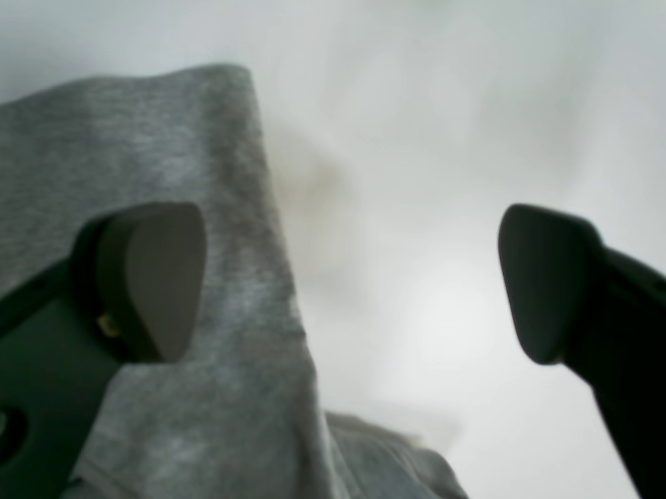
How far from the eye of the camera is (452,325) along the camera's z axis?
0.203m

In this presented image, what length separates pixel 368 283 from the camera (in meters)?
0.197

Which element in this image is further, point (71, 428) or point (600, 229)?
point (600, 229)

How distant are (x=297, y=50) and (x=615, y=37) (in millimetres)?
169

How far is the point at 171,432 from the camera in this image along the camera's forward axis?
0.578 feet

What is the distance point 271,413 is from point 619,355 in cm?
15.9

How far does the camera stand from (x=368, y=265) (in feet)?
0.643

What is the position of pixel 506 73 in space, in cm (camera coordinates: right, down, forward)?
(9.0, -9.2, 19.3)

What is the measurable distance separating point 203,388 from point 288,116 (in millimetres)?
136

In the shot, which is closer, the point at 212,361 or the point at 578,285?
the point at 578,285

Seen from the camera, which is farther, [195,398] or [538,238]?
[195,398]

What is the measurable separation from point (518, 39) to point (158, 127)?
185 millimetres

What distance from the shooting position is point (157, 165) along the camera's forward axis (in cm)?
18.1

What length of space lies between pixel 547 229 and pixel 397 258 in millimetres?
124

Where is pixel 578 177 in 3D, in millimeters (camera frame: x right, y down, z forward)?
(133, -39, 201)

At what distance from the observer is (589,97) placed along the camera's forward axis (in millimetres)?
197

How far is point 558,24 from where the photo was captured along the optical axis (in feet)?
0.631

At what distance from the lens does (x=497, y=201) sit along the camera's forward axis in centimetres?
19.8

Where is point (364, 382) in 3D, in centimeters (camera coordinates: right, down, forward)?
(1.7, 7.1, 20.2)

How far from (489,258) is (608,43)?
5.18 inches

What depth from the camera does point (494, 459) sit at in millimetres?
213
